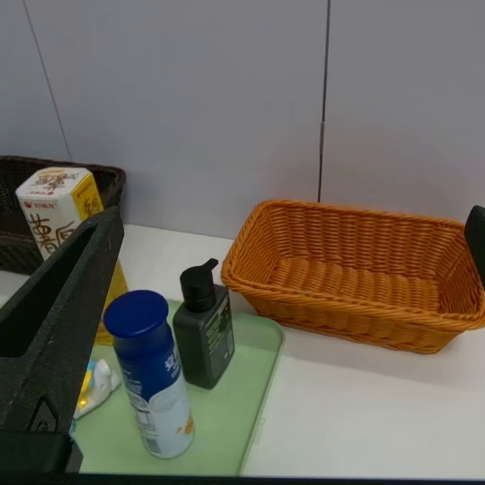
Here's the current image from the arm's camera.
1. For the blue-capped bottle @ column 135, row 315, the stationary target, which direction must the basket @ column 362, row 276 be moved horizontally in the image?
Left.
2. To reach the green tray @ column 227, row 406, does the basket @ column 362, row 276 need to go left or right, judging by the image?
Left.
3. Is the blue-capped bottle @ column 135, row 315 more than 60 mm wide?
No.
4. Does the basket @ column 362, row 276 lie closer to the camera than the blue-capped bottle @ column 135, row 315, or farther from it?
Farther.
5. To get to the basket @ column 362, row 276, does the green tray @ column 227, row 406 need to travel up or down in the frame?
Up.
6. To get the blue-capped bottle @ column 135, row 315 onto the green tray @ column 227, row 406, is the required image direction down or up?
Down.
